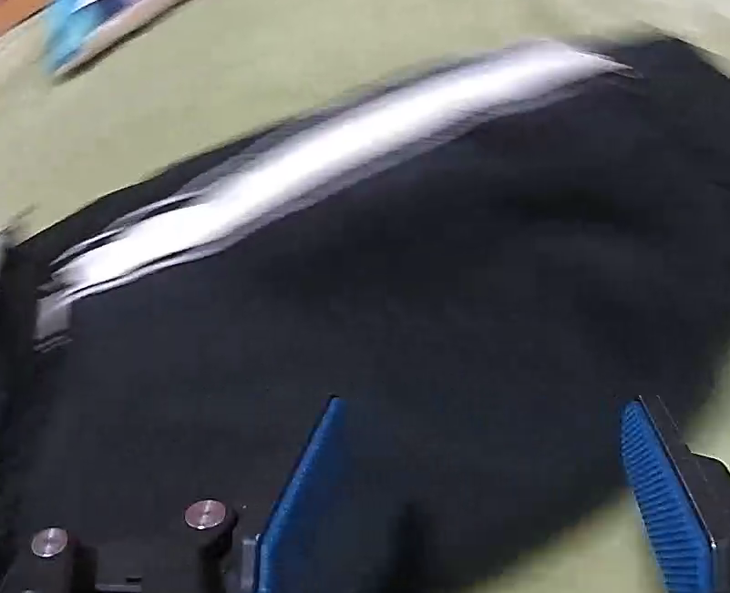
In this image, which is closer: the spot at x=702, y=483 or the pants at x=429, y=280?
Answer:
spot at x=702, y=483
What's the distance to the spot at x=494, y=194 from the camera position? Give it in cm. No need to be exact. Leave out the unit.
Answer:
21
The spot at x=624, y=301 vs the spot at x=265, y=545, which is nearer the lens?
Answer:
spot at x=265, y=545
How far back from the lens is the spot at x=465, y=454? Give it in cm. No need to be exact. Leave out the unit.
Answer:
17
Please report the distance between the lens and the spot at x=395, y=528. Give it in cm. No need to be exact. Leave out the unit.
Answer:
16
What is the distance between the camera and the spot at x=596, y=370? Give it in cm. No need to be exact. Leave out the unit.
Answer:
17
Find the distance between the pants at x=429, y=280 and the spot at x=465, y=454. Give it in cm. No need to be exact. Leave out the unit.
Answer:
7
